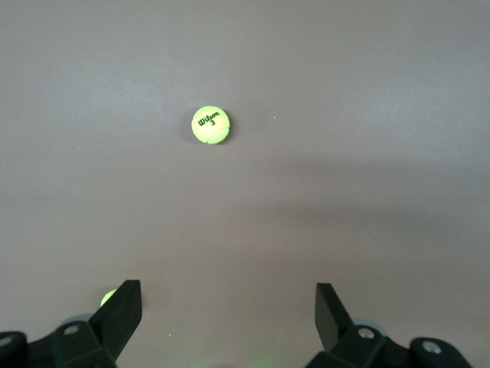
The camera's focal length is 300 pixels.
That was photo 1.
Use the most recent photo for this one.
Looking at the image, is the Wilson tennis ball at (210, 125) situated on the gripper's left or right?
left
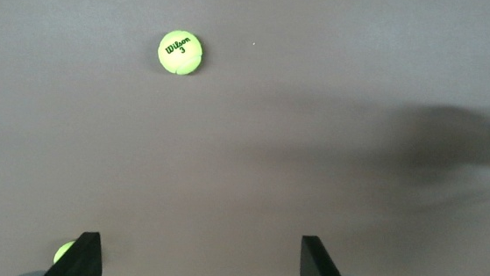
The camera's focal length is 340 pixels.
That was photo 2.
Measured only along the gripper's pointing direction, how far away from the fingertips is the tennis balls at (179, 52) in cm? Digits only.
36.5
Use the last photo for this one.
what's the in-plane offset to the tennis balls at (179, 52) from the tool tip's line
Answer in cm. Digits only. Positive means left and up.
(+5.6, +14.1)
